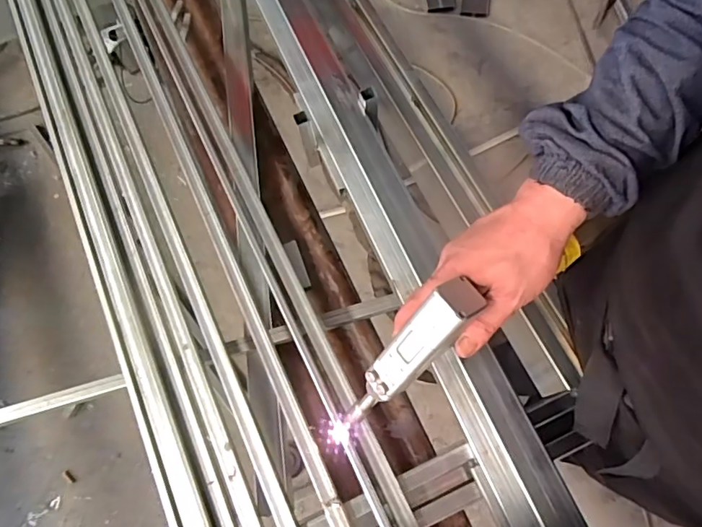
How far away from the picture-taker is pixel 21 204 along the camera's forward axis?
5.308 ft

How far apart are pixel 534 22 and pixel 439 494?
1.667 metres

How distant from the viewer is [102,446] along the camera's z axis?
1306 millimetres

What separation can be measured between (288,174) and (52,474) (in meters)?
1.083

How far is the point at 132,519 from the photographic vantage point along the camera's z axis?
123.6 centimetres

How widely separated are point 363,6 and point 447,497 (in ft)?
2.417

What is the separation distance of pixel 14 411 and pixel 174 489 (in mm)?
266

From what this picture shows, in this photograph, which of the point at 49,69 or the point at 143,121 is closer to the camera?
the point at 49,69

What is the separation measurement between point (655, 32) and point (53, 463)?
153.8cm

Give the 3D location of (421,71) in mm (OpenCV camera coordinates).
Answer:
(239, -648, 1657)

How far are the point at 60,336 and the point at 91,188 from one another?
897 millimetres

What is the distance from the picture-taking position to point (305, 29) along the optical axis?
2.277 ft

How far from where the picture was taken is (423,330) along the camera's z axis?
1.266ft

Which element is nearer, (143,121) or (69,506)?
(69,506)

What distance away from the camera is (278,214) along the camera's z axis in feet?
2.562

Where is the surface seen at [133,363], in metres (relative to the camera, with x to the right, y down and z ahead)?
(-0.264, 0.121, 0.594)

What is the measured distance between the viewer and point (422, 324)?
1.264 feet

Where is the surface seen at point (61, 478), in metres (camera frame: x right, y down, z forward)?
(-0.753, 0.558, 1.276)

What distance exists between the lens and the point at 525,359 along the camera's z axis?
2.421 feet

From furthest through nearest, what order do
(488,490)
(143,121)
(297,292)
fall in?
(143,121)
(297,292)
(488,490)

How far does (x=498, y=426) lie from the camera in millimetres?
487

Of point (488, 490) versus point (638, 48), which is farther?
point (488, 490)

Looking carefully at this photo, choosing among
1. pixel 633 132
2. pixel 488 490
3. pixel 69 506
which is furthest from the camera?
pixel 69 506
